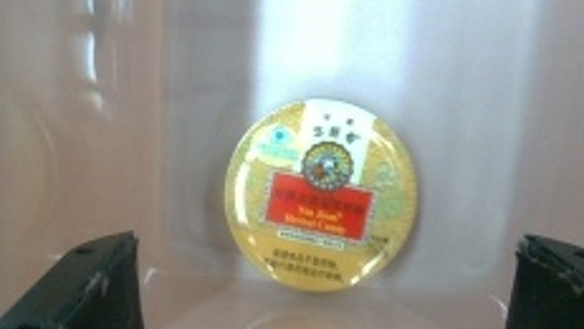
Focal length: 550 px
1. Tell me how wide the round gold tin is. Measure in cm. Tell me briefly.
7.0 cm
